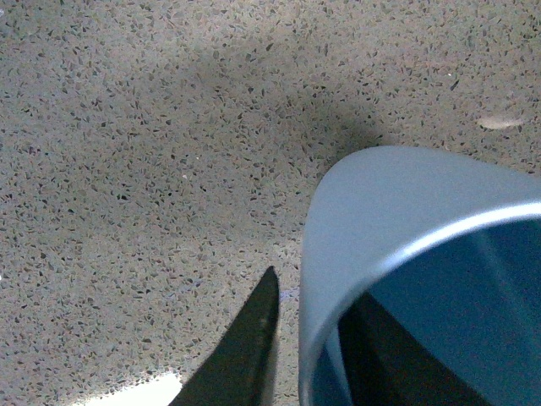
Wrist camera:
From the viewpoint of this photo, the surface at (65,40) is 5.7 in away.
From the viewpoint of this photo, the surface at (45,265) is 6.2 in away.
From the viewpoint of this photo, the surface at (240,14) is 5.7 in away.
From the viewpoint of this photo, the surface at (86,112) is 5.8 in away.
From the viewpoint of this photo, the surface at (124,214) is 6.1 in away.
From the viewpoint of this photo, the surface at (490,101) is 6.1 in away.
